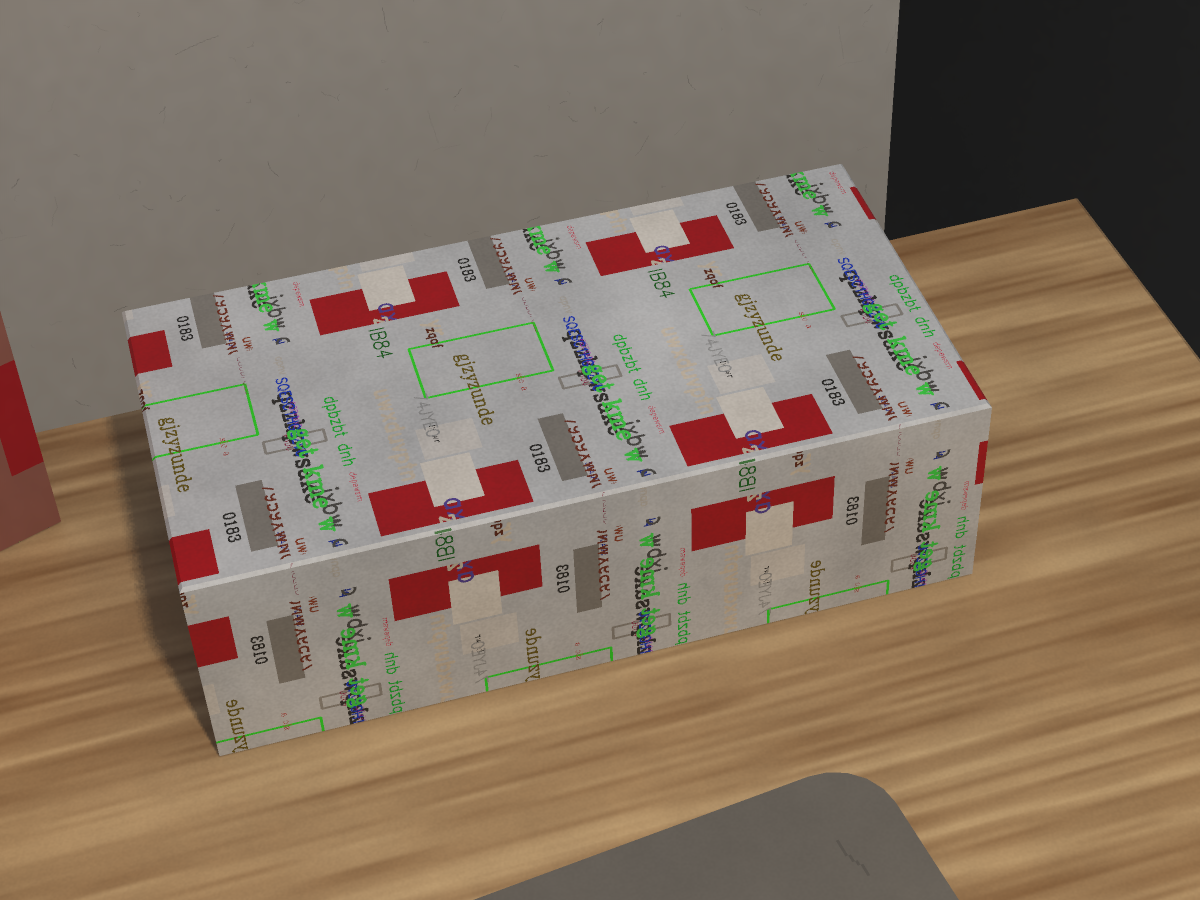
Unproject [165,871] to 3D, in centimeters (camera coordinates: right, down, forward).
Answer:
(-9.4, 9.1, 48.5)

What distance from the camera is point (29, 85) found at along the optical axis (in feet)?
2.277

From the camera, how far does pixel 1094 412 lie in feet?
1.896

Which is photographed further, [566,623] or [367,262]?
[367,262]

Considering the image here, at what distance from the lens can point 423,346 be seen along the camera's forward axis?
20.49 inches

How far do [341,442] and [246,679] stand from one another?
2.21 inches

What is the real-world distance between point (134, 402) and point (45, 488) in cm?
24.2

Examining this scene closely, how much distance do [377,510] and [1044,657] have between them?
0.160 m

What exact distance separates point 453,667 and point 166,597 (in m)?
0.081

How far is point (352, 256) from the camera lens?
776 mm

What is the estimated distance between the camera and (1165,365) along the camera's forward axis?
590 millimetres

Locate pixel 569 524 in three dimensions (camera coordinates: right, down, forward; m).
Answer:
(-0.007, 0.016, 0.487)

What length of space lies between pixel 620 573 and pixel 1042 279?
180 mm

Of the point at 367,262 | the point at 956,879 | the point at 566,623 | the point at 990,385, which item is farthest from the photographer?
the point at 990,385

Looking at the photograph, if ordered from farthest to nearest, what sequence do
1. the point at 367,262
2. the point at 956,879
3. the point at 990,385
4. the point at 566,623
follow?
the point at 990,385, the point at 367,262, the point at 566,623, the point at 956,879

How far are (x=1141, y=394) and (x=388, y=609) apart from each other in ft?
0.705

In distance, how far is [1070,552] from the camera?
0.543 meters

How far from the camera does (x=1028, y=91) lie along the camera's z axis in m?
2.200

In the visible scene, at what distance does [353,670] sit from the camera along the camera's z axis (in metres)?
0.499

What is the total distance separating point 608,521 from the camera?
0.490 meters

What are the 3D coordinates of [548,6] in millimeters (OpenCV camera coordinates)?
(-17, -145, 732)

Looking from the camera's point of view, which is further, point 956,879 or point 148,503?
point 148,503

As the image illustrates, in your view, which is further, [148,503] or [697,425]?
[148,503]
